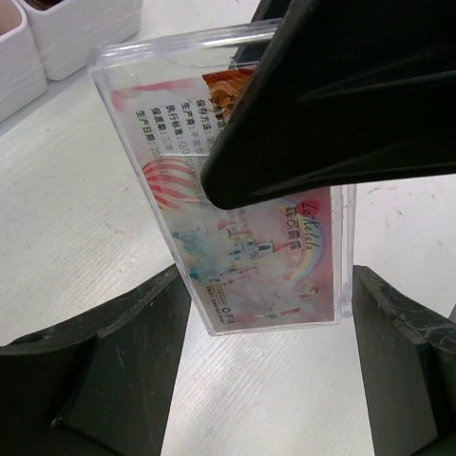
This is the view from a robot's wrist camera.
Q1. Which is it for the case seen at (267,265) to reach the white compartment box seen at (16,76): farther from the camera, or closer to it?
A1. farther

Q2. Up or down in the image: which way must the white compartment box seen at (16,76) move to reach the case seen at (267,265)?
A2. down

Q3. Tell me whether the white compartment box seen at (16,76) is left or right of the case seen at (267,265) in the image.
A3. left

